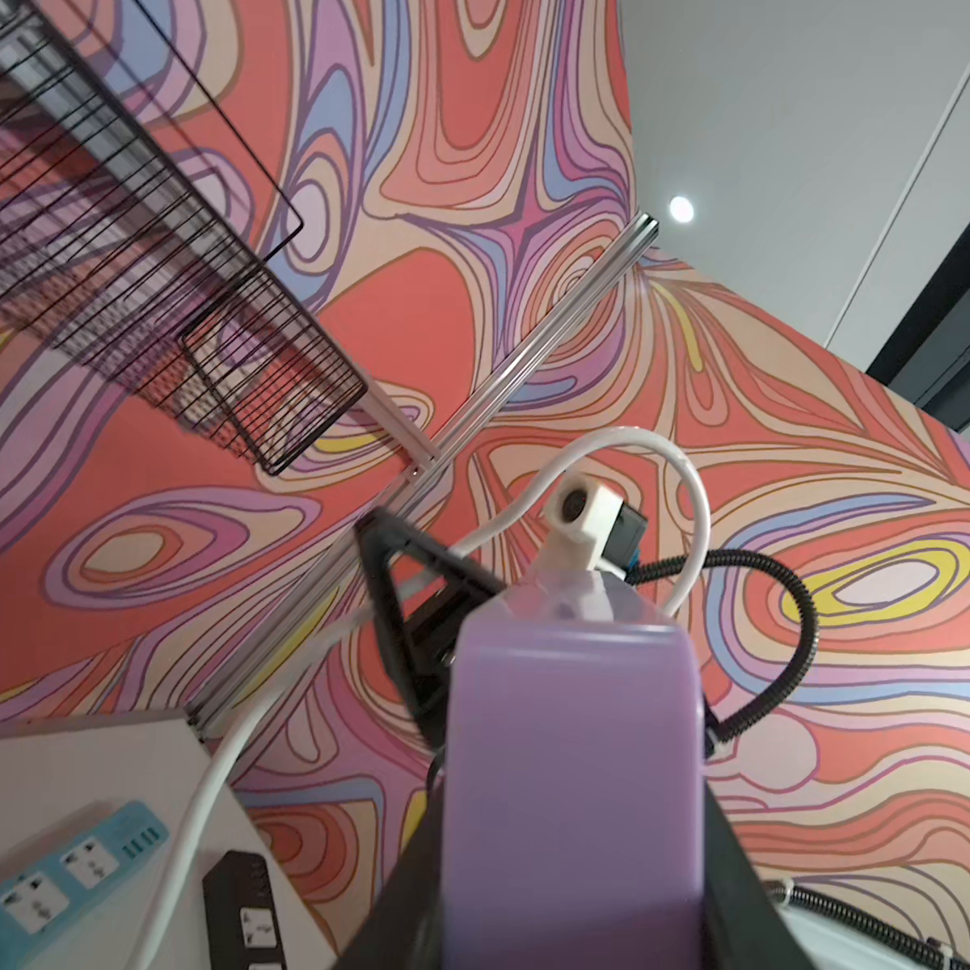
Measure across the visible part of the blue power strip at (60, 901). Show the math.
Physical span ≈ 5.2 cm
Endpoints: (33, 864), (75, 922)
Apparent span = sqrt((75 - 33)^2 + (922 - 864)^2) = 72 px
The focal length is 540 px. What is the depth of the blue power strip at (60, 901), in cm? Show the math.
Depth = focal length * physical span / apparent span = 540 * 5.2 / 72 = 39.0 cm
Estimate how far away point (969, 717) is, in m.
0.625
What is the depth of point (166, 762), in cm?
62.3
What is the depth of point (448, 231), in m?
0.614
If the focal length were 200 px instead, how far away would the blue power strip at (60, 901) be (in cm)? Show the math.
Depth = focal length * physical span / apparent span = 200 * 5.2 / 72 = 14.4 cm
